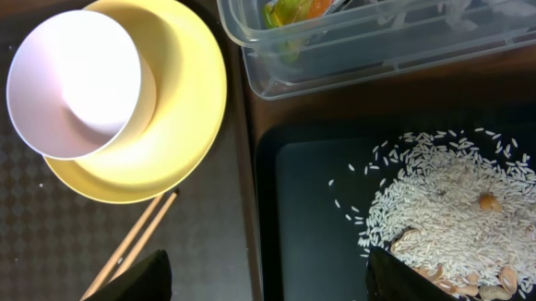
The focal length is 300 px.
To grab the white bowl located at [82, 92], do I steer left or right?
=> Left, I think.
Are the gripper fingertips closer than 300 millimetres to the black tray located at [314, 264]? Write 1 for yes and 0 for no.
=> 1
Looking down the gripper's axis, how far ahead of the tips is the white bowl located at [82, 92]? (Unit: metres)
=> The white bowl located at [82, 92]: 0.208 metres.
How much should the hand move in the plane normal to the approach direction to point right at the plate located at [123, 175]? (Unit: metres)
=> Go 0.128 metres to the left and 0.050 metres down.
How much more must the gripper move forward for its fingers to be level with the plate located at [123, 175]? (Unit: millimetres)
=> 170 millimetres or so.
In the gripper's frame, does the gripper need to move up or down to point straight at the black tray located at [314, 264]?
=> Shift down.
